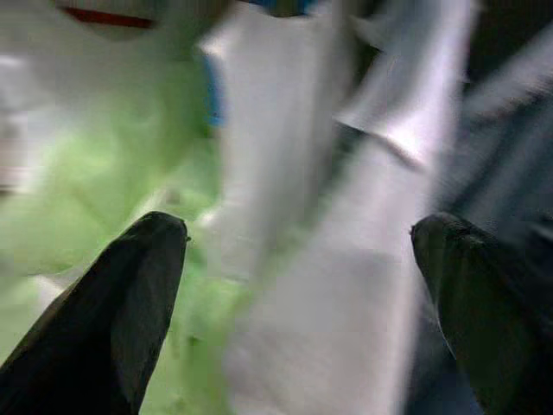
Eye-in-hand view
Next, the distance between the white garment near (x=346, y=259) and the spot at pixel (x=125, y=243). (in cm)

8.1 cm

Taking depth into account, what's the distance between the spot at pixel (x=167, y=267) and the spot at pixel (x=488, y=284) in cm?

7.2 cm

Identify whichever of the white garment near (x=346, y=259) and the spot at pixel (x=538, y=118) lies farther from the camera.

the spot at pixel (x=538, y=118)

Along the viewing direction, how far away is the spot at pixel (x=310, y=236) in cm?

13.6 cm

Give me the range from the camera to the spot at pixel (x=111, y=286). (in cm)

6.2 cm

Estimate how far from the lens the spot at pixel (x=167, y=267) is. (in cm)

8.8 cm

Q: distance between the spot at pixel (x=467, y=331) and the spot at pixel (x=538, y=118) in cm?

20.7 cm

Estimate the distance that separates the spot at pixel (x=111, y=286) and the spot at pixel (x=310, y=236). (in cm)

8.5 cm

